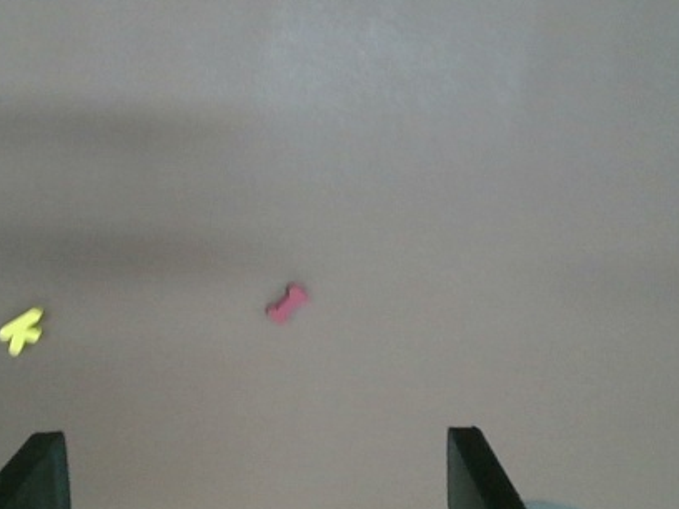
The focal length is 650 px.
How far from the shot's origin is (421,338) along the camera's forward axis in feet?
1.701

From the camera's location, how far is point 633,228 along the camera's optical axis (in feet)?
1.717

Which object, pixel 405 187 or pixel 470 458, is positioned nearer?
pixel 470 458

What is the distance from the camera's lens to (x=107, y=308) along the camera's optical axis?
1.543 feet

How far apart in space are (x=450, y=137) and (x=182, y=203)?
0.204 m

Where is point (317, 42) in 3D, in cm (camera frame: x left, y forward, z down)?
(1.6, 44.8, -15.1)

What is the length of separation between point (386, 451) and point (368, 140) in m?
0.253

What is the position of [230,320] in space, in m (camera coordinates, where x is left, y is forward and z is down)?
(0.083, 0.489, 0.049)

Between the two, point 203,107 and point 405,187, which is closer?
point 203,107

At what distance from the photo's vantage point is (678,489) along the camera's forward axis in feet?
1.948

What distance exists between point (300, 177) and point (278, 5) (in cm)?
12.2

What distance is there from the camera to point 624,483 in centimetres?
58.3

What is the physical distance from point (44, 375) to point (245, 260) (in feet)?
0.567

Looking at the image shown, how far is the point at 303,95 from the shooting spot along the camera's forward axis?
0.456 meters

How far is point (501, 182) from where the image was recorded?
496 mm

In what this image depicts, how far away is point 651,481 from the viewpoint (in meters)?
0.587

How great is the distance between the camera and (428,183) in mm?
488

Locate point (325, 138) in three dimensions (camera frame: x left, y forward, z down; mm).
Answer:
(11, 466, -85)

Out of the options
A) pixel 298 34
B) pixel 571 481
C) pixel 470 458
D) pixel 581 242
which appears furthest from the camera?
pixel 571 481

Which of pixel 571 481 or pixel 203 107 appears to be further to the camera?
pixel 571 481

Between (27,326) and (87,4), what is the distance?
0.233m

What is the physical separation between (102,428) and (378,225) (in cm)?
26.2

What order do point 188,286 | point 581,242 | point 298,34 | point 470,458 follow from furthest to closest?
point 581,242, point 188,286, point 298,34, point 470,458
